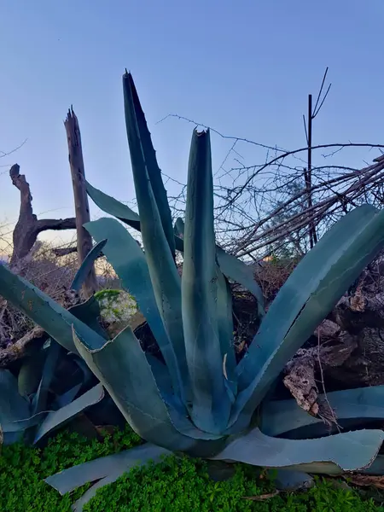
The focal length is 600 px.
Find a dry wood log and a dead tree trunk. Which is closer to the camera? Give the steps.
Dry wood log: pixel (30, 219), depth: about 402.2 cm
Dead tree trunk: pixel (79, 196), depth: about 365.6 cm
Comparison: 365.6 < 402.2
Answer: dead tree trunk
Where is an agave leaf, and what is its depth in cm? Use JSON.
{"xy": [154, 236], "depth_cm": 198.5}
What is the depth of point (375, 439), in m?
1.839
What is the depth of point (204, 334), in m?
1.973
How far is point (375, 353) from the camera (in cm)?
226.0
